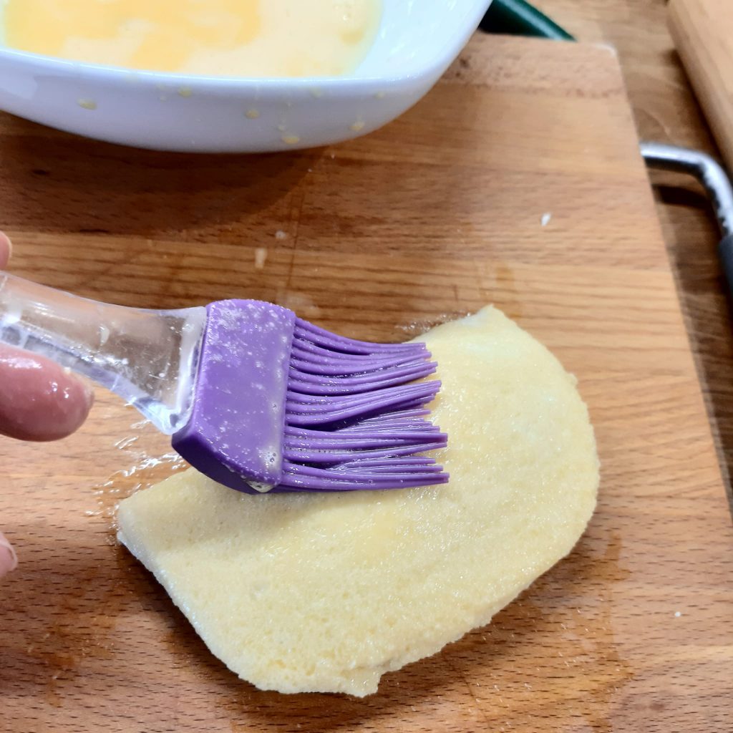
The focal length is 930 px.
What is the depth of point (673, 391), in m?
0.24
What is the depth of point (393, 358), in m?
0.21
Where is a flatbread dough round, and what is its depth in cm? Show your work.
Position in the image: (385, 542)
Endpoints: (194, 627), (590, 425)
Size in pixels = √((590 - 194)² + (627 - 425)²) = 445 px
Physical size ≈ 9.6 cm
Distance from the camera = focal length · physical size / size in pixels = 930 · 9.6 / 445 = 20.1 cm
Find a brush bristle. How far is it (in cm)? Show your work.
Position in the image: (358, 414)
Endpoints: (295, 321), (413, 484)
Size in pixels = √((413 - 295)² + (484 - 321)²) = 201 px
Physical size ≈ 4.4 cm
Distance from the camera = focal length · physical size / size in pixels = 930 · 4.4 / 201 = 20.4 cm
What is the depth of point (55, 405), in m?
0.18
